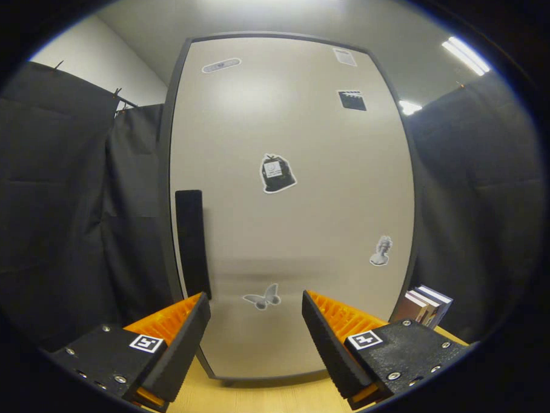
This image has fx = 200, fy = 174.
Input: Does the dark bag-shaped sticker at (278,173) have a width larger than 20 millimetres? (yes/no)
Output: yes
Input: From this vantage point, how far off is the small bust sticker at (380,250) (mm)?
Output: 247
Input: what is distance between the cabinet door at (288,135) and the dark bag-shaped sticker at (278,173)
Use mm.
Output: 60
